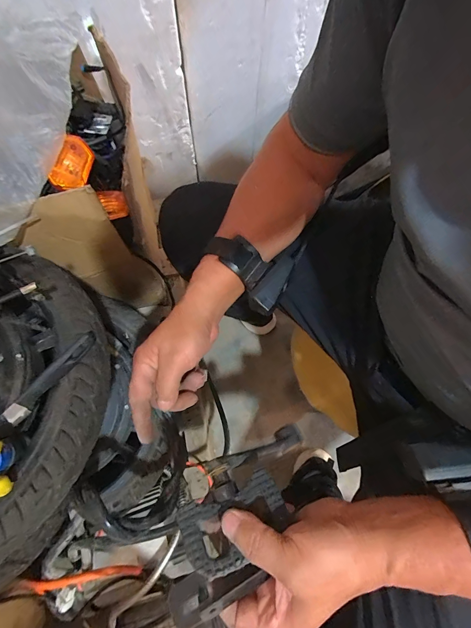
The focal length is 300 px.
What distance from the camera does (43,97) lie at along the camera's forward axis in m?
0.359

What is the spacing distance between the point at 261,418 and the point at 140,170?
61.5 centimetres

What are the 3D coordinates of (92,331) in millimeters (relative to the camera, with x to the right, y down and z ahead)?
(-162, 21, 342)

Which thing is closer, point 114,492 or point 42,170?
point 42,170

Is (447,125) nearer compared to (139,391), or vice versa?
(447,125)

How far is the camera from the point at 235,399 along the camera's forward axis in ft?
2.550

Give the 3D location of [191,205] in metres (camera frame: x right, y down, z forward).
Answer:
(-0.062, -0.150, 0.429)

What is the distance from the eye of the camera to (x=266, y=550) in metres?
0.206

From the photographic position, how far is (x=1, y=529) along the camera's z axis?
258 mm

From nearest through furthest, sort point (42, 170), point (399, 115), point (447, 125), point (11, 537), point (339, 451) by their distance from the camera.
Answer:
point (447, 125) < point (399, 115) < point (11, 537) < point (42, 170) < point (339, 451)

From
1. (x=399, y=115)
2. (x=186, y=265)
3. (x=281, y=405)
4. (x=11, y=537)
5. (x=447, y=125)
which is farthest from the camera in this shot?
(x=281, y=405)

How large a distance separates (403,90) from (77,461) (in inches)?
16.10

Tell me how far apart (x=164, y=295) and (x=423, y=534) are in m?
0.630

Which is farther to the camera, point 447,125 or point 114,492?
point 114,492

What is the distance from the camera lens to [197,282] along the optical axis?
32.7cm

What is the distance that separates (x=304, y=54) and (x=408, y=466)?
2.314ft

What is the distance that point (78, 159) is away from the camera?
0.413 meters

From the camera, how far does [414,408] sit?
344 millimetres

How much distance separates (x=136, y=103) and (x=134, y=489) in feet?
2.214

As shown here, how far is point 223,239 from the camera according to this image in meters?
0.344

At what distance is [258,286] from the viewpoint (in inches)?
13.71

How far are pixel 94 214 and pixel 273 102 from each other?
499 millimetres

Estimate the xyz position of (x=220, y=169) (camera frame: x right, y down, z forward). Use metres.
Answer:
(-0.040, -0.371, 0.797)
